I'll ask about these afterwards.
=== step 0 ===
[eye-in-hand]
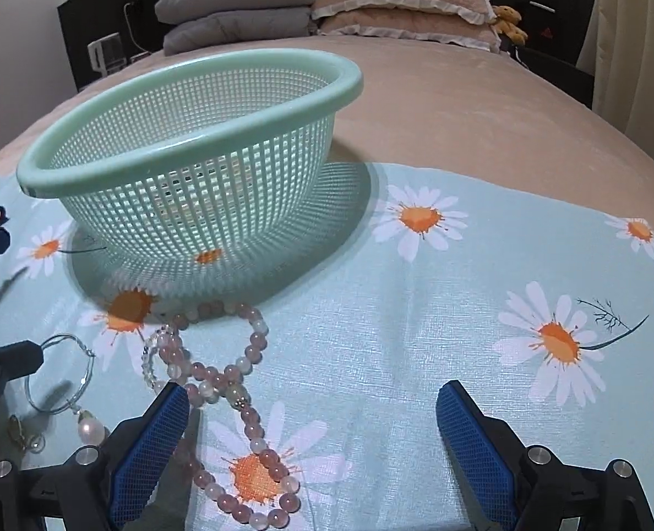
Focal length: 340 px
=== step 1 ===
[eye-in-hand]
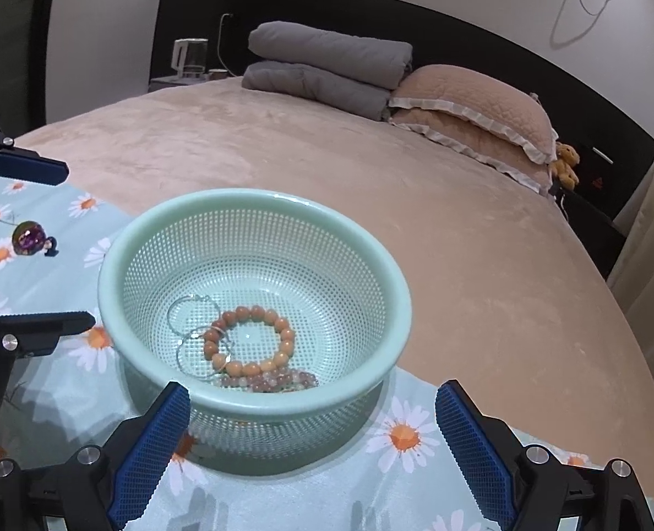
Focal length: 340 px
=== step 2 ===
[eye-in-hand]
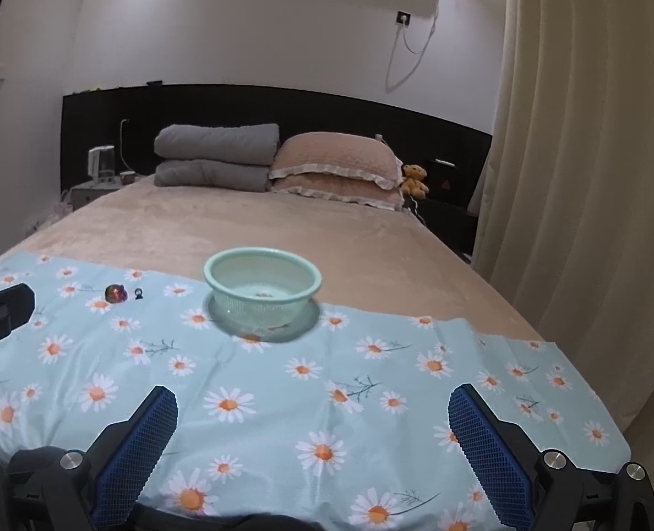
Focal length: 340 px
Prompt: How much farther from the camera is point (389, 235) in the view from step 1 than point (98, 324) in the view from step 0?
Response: 12.1 inches.

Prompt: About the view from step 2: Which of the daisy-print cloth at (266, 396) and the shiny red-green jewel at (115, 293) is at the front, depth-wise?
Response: The daisy-print cloth.

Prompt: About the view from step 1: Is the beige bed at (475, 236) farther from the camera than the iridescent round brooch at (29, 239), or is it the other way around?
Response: The beige bed.

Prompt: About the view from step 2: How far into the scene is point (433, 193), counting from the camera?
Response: About 82.6 inches.

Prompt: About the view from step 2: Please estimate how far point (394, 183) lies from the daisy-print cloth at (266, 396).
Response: About 57.3 inches.

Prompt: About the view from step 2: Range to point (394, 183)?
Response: About 65.7 inches.

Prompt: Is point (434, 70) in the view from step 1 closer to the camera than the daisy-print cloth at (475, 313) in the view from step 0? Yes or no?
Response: No.

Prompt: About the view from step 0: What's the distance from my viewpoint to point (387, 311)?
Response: About 5.4 inches.

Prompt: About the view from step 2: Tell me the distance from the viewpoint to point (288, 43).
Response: About 70.1 inches.

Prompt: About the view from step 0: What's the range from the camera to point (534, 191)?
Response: About 8.1 inches.

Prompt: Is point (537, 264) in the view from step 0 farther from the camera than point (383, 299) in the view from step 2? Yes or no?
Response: No.

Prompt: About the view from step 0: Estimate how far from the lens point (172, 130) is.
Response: About 9.9 inches.

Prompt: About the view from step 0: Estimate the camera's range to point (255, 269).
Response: About 6.3 inches.

